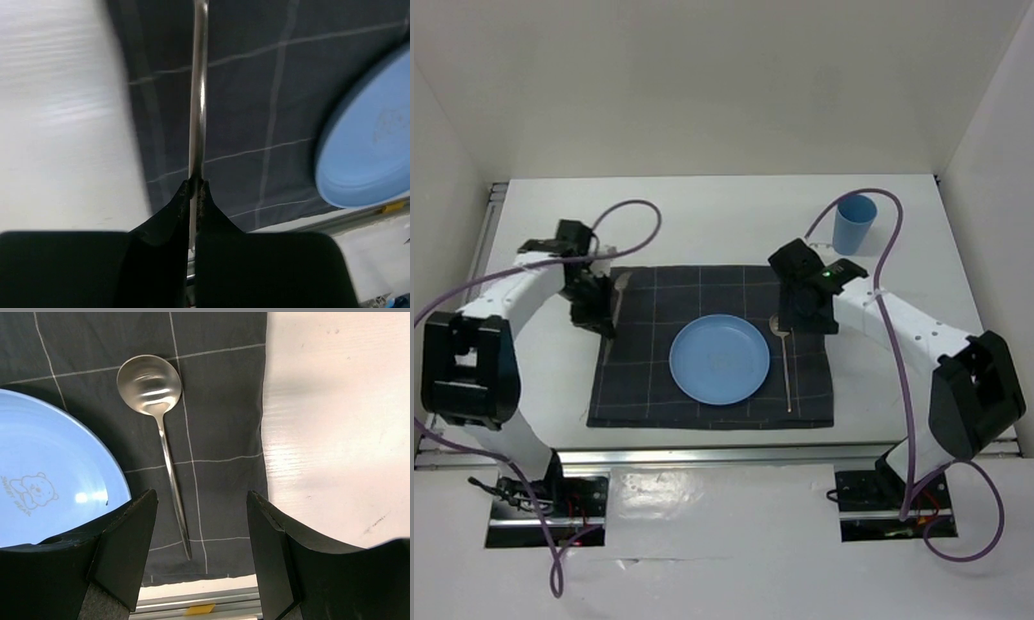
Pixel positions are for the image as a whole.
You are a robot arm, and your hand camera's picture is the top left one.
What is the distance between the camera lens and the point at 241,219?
290 millimetres

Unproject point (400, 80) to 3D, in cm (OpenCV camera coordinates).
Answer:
(16.8, -6.5, 21.5)

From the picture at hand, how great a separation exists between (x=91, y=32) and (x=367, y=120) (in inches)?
9.45

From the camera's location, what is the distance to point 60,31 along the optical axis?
135mm

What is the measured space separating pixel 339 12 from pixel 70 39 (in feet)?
0.549

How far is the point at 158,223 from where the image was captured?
0.085 meters

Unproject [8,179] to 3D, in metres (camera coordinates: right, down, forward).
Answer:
(-0.146, 0.017, 0.185)

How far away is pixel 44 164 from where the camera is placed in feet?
0.605

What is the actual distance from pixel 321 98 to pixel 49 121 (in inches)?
8.07

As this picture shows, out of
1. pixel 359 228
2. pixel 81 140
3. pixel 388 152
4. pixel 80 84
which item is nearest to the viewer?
pixel 80 84

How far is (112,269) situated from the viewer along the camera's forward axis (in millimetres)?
31

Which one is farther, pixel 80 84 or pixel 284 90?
pixel 284 90

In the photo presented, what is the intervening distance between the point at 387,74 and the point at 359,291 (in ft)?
2.150

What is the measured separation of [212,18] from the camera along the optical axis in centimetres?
14.6

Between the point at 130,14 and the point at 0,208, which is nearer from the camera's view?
the point at 130,14

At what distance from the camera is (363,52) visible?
18.7cm

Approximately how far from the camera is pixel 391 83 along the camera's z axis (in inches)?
8.44
